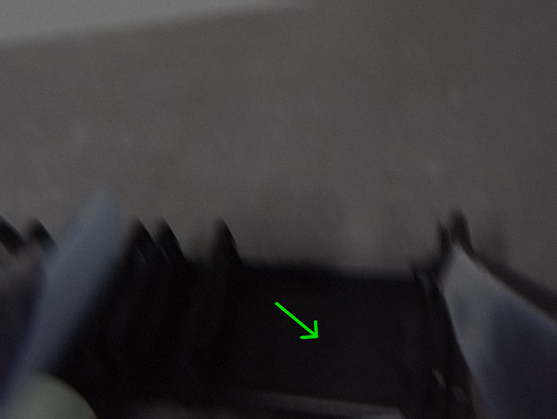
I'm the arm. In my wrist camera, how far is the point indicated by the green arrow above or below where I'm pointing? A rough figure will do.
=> 9 inches down
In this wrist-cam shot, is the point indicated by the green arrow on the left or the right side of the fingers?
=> right
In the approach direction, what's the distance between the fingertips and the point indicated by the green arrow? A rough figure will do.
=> 10 inches
